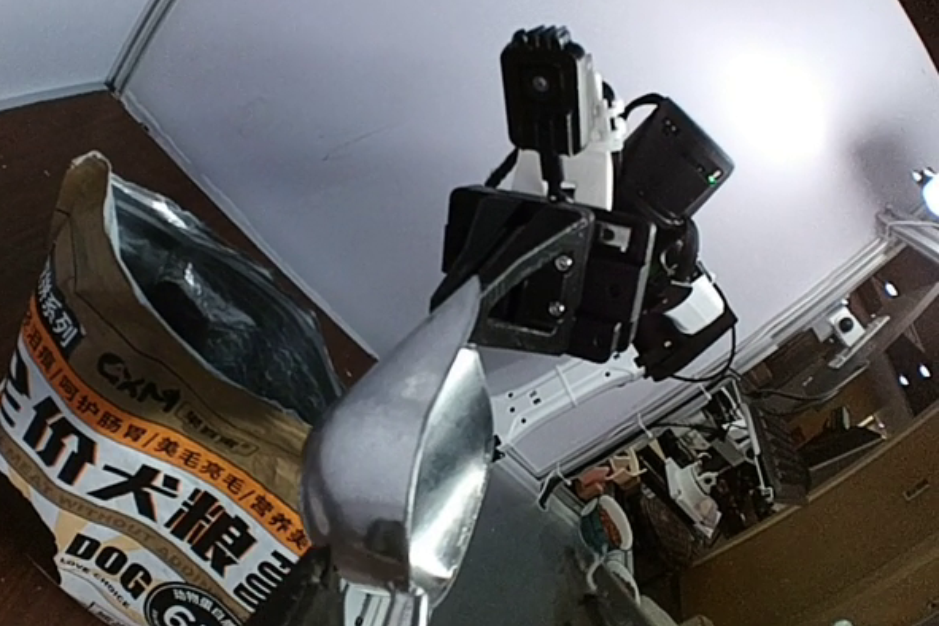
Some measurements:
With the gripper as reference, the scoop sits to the left.
